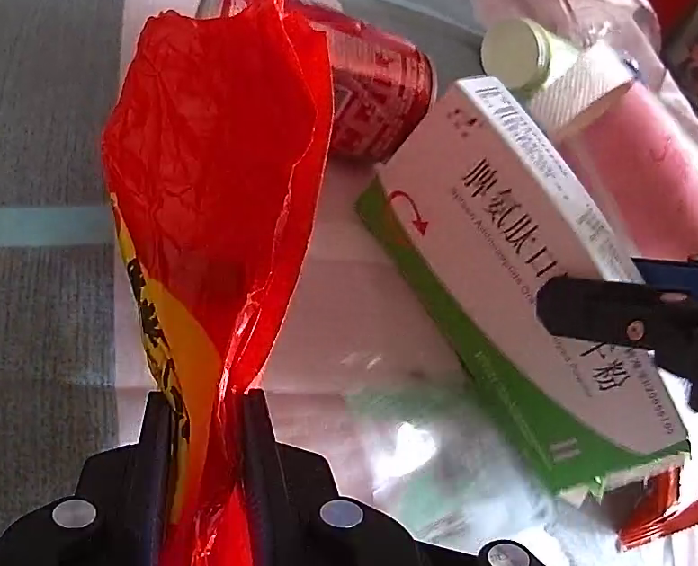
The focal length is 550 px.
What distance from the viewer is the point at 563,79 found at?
24.6cm

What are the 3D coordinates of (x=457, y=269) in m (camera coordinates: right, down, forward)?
(0.040, -0.005, 0.201)

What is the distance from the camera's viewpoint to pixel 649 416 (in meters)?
0.164

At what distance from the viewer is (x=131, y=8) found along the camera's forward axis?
0.231 m

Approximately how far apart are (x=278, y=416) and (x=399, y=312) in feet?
0.226

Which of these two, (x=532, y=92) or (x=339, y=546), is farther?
(x=532, y=92)

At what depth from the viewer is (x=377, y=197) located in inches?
8.49

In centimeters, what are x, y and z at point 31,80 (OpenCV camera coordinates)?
(-12.3, -8.3, 18.4)

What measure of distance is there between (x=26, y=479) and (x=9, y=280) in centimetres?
6.2

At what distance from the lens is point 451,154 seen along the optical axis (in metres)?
0.184

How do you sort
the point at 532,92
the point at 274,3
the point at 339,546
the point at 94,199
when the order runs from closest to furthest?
1. the point at 339,546
2. the point at 274,3
3. the point at 94,199
4. the point at 532,92

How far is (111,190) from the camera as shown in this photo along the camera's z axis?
133 mm

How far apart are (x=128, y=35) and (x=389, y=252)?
0.152m

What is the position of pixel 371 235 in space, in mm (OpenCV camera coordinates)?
(10, -19, 226)

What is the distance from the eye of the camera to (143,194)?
12.9cm

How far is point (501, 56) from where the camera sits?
1.160 ft

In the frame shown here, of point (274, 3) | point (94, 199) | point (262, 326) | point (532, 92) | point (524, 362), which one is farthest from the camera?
point (532, 92)

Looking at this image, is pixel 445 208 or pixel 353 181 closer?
pixel 445 208

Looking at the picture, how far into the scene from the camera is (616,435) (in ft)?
0.578

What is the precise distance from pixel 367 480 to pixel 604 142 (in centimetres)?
14.8

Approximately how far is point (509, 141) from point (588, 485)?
12.9cm
